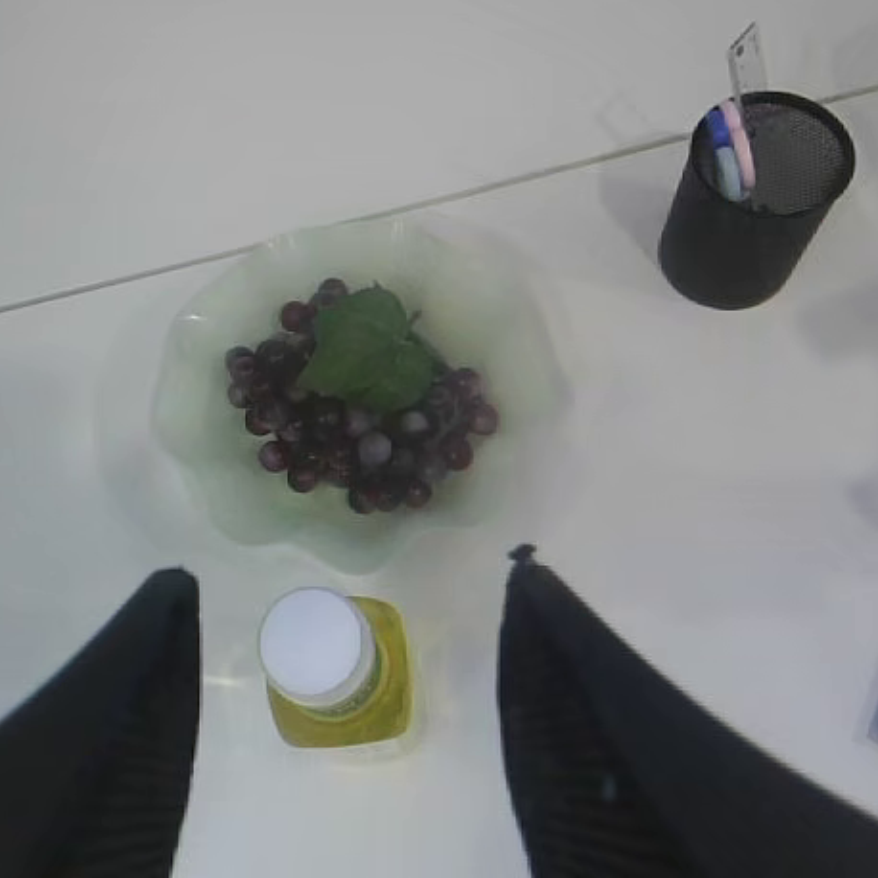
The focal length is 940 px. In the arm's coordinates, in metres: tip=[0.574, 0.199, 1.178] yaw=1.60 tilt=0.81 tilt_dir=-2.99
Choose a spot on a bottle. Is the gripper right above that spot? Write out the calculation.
Bottle: at (336, 658)
Spot straight below the gripper: (430, 785)
Gap right in the image ≈ -0.027 m
Gap up in the image ≈ 0.032 m
Image right, in the arm's axes = (cos(yaw), sin(yaw)) = (cos(1.60), sin(1.60)) = (-0.029, 1.000)
Image up, in the arm's axes = (-sin(yaw), cos(yaw)) = (-1.000, -0.029)
Move = gap right * image right + gap up * image up = -0.027 * (-0.029, 1.000) + 0.032 * (-1.000, -0.029) = (-0.031, -0.028) m
Goal = tip + move = (0.574, 0.199) + (-0.031, -0.028) = (0.543, 0.171) m
Length of the move = sqrt((-0.031)^2 + (-0.028)^2) = 0.042 m
Lined up (within 0.02 m)? 0.042 >= 0.02, so no
